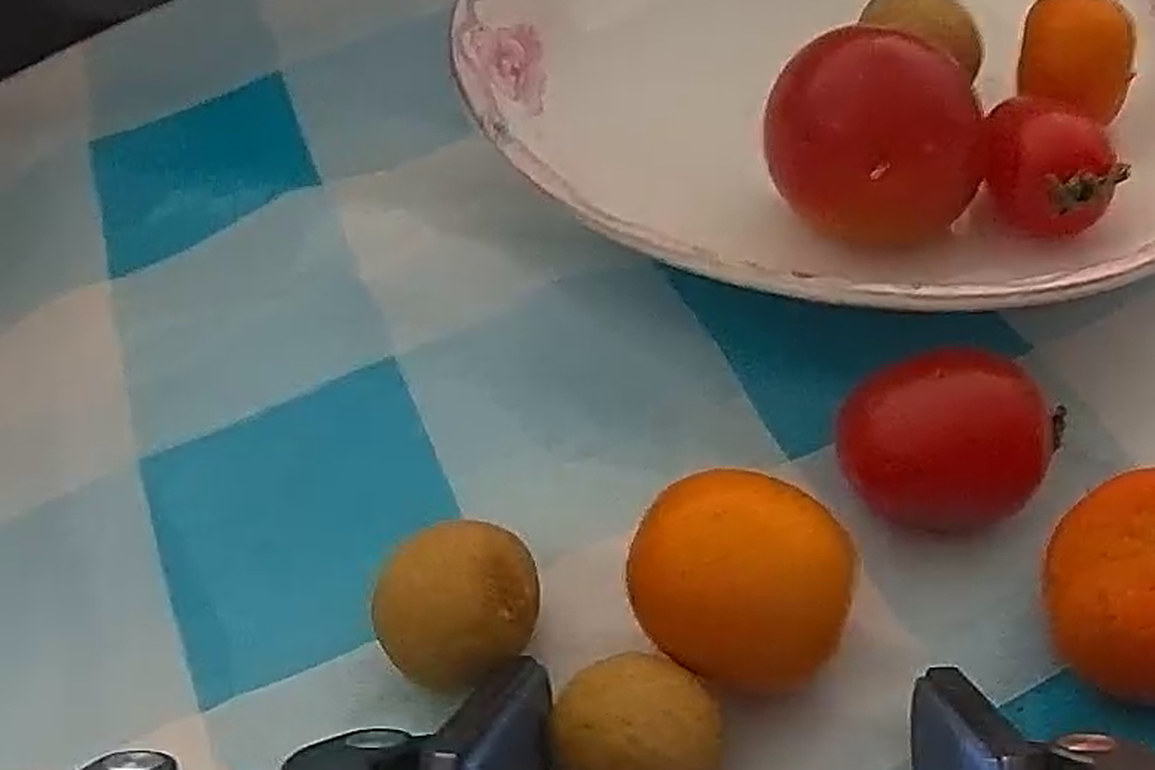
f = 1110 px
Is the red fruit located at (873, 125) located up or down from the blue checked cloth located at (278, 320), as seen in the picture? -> up
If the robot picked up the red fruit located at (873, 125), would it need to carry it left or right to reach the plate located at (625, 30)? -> left
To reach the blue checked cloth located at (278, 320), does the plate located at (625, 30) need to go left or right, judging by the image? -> left
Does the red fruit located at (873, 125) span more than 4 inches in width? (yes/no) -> no
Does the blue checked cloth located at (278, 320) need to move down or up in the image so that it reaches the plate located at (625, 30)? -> up
